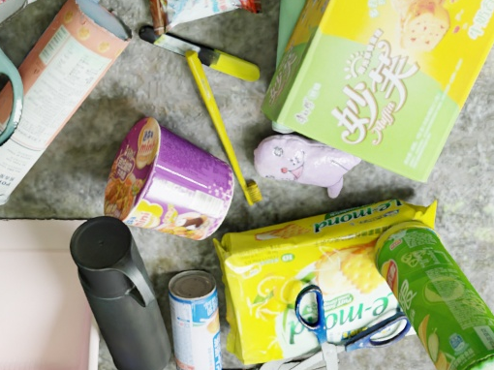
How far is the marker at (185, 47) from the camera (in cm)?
85.4
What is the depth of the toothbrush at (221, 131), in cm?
88.9
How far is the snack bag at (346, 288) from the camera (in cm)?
96.0
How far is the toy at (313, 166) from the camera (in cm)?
90.5
